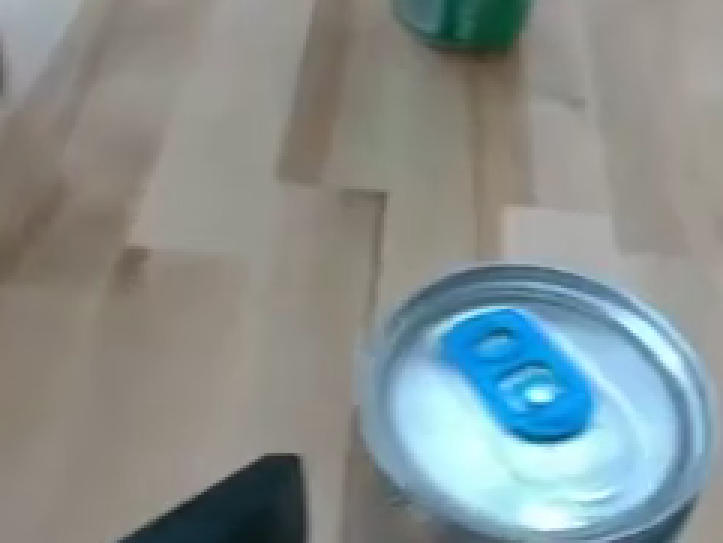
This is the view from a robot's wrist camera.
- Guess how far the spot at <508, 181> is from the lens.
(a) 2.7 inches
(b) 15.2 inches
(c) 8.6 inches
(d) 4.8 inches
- b
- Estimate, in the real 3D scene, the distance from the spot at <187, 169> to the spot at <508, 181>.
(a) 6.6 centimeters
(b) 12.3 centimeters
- b
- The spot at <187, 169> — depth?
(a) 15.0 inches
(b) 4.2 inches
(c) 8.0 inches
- a
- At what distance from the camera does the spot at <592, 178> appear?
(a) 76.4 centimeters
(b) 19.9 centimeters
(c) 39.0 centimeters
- c
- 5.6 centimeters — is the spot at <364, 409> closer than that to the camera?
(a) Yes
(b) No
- b
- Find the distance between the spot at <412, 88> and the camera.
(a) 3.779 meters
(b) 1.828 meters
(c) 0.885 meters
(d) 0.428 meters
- d
